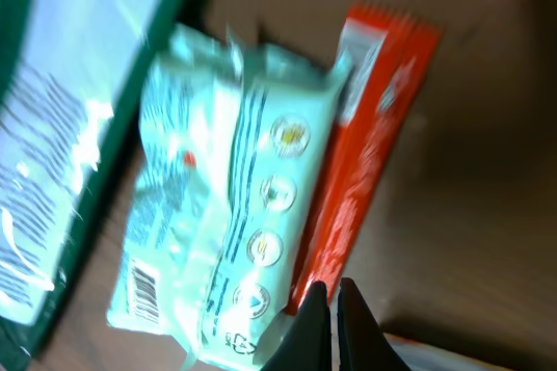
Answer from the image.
> Someone faces the lens and wants the red packet at [388, 41]. Starting from the barcode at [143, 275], which way should they reach, their right or left?
Left.
> In top-left-origin pixel coordinates, is the y of the barcode minus the y of the red packet at [388, 41] negative or positive?
Positive.
> Which is nearer the right edge of the frame, the red packet at [388, 41] or the barcode?
The red packet.
